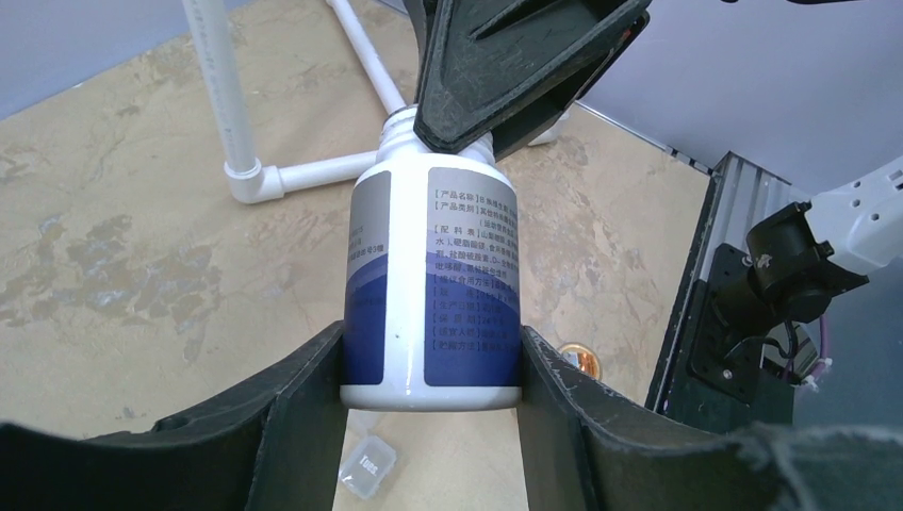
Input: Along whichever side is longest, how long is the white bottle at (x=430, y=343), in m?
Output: 0.07 m
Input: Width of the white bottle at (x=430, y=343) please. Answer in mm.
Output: 47 mm
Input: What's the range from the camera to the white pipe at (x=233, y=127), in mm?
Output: 390 mm
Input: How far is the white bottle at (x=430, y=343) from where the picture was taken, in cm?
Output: 11 cm
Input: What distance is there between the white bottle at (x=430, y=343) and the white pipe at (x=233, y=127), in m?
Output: 0.36 m
